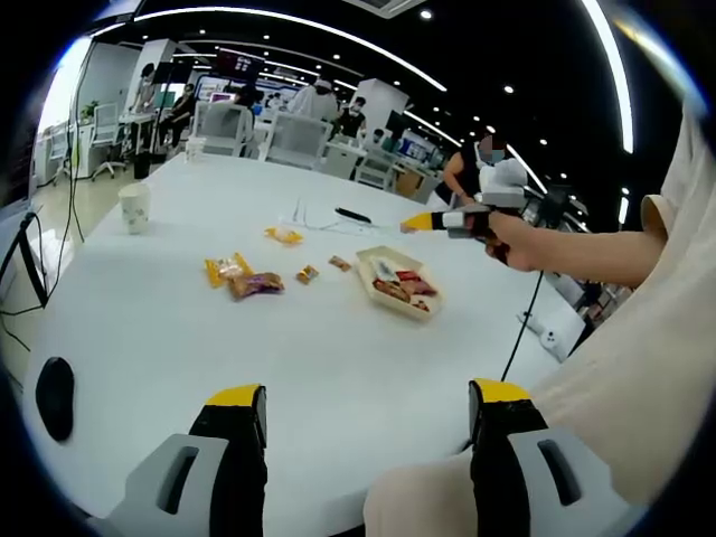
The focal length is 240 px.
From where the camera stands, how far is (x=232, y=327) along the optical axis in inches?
10.57

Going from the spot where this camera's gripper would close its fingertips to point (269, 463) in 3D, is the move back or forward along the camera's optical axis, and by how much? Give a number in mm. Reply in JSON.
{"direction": "forward", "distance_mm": 35}

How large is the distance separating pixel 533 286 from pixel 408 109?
592.7 centimetres

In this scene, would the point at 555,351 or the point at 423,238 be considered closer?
the point at 555,351

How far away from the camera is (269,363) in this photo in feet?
0.83

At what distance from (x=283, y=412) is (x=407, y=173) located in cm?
496.8

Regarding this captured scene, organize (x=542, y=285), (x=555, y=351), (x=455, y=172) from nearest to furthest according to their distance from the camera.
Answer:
(x=555, y=351), (x=542, y=285), (x=455, y=172)

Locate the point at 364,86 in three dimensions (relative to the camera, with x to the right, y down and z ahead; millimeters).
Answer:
(26, -4779, 4634)

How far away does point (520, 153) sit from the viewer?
4283 millimetres

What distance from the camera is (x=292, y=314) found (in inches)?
13.04

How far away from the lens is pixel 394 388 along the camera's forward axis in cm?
29.4

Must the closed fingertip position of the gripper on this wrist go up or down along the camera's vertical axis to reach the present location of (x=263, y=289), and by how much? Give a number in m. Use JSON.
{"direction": "up", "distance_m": 0.028}

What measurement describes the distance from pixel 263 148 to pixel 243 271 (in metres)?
1.64

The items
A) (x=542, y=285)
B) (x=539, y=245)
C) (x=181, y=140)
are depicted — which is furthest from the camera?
(x=181, y=140)

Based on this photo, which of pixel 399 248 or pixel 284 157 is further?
pixel 284 157

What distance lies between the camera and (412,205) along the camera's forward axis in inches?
50.03

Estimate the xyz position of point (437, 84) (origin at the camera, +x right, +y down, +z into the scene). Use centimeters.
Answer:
(141.4, -359.5, 323.8)

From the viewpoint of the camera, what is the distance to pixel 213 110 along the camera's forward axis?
1.21 m

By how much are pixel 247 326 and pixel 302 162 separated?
172.6cm

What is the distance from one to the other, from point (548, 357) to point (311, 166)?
1.91 metres

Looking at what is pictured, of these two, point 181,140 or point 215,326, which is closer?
point 215,326

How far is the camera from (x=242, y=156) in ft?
5.79

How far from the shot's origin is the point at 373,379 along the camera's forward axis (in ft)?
0.97

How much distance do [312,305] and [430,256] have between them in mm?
480

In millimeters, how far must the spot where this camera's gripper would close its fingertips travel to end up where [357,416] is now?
165

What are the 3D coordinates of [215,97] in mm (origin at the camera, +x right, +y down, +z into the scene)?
(-1576, -1888, 1617)

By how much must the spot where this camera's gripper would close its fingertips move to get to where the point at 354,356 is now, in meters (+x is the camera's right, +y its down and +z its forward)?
(-0.010, 0.063, 0.192)
